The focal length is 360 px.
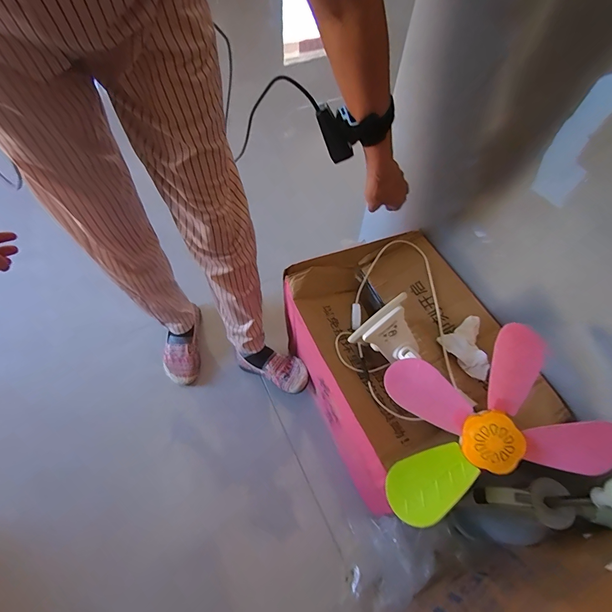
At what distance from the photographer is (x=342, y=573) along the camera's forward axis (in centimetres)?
70.7

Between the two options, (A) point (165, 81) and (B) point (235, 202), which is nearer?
(A) point (165, 81)

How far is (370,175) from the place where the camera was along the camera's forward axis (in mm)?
490

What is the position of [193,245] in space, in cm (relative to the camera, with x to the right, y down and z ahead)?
(-19.3, -10.4, 61.5)

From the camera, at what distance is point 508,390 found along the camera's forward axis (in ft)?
1.61

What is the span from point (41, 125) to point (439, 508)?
2.276 feet

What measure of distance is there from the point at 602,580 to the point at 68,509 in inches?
44.44

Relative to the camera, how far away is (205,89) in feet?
1.50

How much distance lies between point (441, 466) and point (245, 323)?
0.47 meters

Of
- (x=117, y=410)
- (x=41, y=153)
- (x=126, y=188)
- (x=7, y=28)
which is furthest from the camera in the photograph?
(x=117, y=410)

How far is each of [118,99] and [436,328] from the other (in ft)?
1.95

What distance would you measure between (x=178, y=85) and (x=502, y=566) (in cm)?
84.6

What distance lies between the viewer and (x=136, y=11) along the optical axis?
369mm

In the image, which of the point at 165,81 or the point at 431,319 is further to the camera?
the point at 431,319

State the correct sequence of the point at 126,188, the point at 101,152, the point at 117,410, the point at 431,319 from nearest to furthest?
1. the point at 101,152
2. the point at 126,188
3. the point at 431,319
4. the point at 117,410

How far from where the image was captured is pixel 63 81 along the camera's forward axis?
44.1 centimetres

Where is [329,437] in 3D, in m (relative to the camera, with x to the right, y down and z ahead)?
(0.056, 0.308, 0.839)

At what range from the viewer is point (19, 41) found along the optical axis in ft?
1.14

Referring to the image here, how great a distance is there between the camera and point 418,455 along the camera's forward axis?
19.78 inches

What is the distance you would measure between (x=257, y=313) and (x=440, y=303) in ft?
1.23

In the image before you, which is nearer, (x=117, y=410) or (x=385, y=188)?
(x=385, y=188)

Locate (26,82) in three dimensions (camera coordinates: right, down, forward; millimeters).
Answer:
(-312, -250, 400)

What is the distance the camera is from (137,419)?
1098 mm
